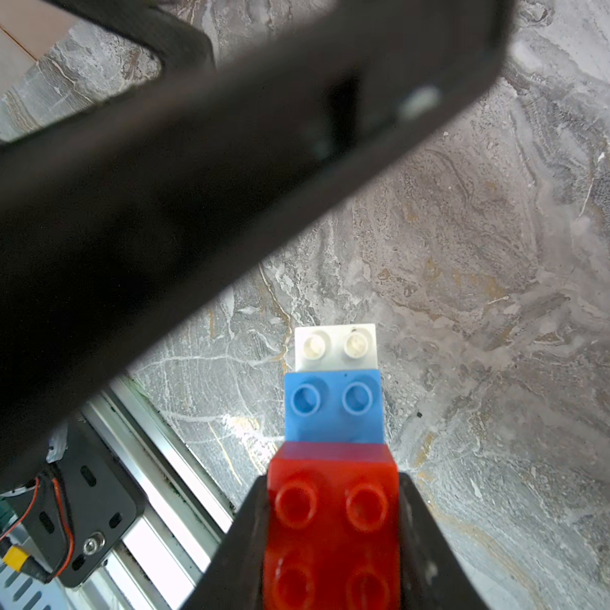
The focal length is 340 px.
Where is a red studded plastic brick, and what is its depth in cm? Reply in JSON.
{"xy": [332, 543], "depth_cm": 7.7}
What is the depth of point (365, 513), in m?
0.077
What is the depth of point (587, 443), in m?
0.222
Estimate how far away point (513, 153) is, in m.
0.259
